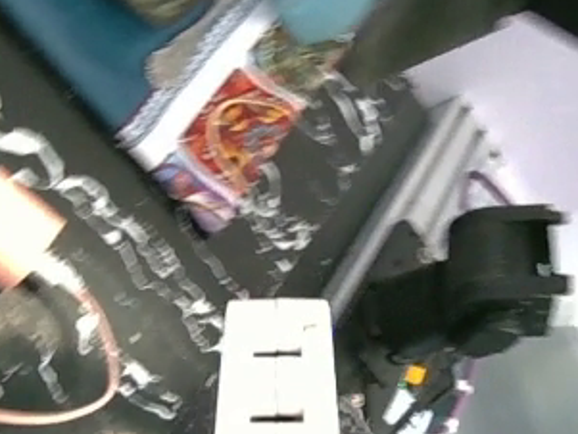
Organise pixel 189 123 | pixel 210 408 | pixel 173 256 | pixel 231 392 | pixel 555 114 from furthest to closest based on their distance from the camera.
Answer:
1. pixel 555 114
2. pixel 189 123
3. pixel 173 256
4. pixel 210 408
5. pixel 231 392

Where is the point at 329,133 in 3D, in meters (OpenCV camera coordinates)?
(0.032, -0.065, 0.614)

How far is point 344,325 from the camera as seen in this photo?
21.09 inches

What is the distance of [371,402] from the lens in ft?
1.734

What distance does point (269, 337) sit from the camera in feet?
0.371

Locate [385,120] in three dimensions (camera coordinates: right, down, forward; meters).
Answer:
(0.085, -0.084, 0.681)

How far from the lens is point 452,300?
0.479 m

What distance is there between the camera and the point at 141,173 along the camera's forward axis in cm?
46.3

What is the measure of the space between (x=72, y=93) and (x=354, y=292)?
0.243 m

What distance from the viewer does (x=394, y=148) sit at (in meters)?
0.678

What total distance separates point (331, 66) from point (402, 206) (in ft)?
0.428

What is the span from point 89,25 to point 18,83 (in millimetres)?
65

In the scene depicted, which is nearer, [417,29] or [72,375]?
[417,29]

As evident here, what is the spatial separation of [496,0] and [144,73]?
31.7cm

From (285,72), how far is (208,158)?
12.9 cm

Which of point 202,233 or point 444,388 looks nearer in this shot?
point 202,233

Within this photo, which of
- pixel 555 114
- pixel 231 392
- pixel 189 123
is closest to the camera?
pixel 231 392

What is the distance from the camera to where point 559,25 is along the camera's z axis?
0.221 m

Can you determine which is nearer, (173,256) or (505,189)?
(173,256)

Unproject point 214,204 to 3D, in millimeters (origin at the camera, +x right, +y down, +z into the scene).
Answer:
(-47, -7, 479)

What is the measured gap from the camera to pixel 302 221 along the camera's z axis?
21.83 inches

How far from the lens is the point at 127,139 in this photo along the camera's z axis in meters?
0.451
